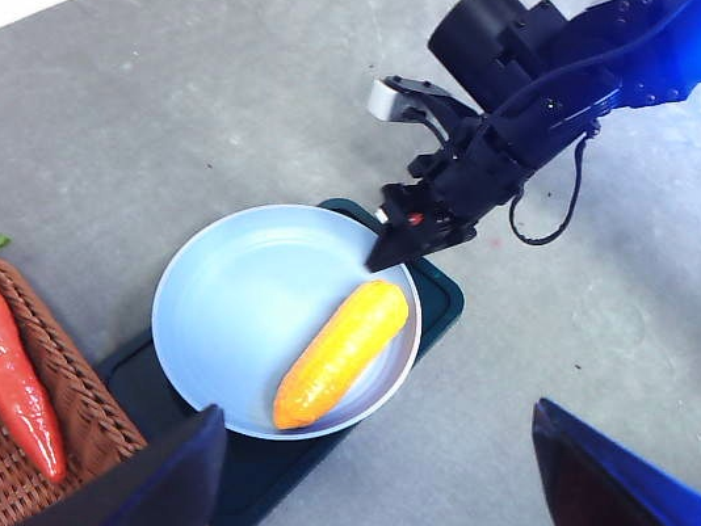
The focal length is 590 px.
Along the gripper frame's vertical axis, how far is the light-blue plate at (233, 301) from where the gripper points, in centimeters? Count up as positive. -12.1
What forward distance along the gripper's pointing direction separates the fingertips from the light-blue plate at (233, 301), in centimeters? 34.7
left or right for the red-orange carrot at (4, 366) left
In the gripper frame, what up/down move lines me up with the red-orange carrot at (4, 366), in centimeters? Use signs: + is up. -11.7
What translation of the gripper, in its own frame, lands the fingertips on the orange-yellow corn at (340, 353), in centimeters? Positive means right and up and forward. (-3.1, -13.9, 28.9)
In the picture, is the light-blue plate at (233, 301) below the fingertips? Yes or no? no
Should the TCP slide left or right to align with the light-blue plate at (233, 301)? left
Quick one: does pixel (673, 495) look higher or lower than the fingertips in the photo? lower
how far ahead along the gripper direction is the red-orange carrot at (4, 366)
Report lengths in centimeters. 23.1
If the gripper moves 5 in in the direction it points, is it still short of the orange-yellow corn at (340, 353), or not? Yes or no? yes
